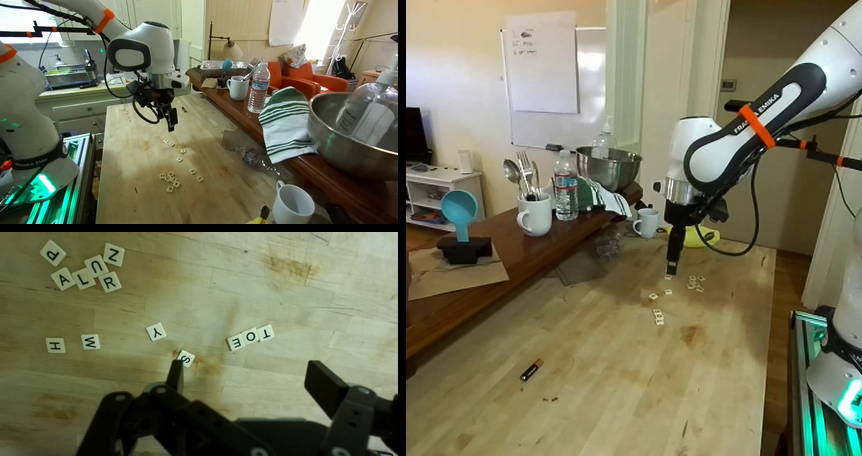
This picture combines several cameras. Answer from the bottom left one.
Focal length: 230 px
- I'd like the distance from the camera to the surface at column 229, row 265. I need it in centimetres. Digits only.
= 25.3
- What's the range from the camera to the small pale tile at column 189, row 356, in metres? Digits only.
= 0.289
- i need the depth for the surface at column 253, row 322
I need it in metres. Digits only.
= 0.280
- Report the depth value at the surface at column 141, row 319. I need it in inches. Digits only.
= 10.6
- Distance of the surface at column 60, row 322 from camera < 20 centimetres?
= No
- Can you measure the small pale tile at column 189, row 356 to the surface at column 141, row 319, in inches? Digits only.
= 2.9
